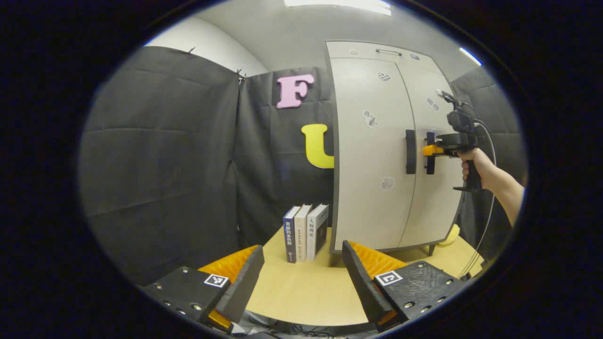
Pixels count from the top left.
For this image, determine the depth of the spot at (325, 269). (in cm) 57.7 centimetres
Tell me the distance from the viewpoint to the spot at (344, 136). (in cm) 46.1 centimetres
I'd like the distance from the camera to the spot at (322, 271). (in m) 0.565 metres
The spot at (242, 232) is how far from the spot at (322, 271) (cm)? 86.3 centimetres
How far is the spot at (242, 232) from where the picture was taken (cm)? 116.0 centimetres
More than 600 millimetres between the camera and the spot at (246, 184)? yes
